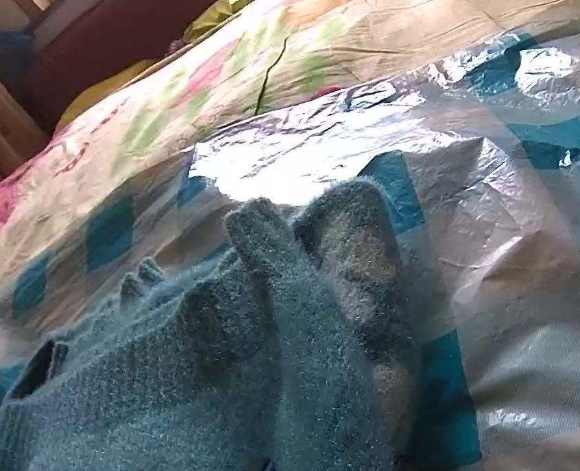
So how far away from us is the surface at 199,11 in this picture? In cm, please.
176.6
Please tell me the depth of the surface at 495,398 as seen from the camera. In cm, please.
14.4
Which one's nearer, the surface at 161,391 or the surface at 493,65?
surface at 161,391
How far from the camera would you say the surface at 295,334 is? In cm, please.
12.9
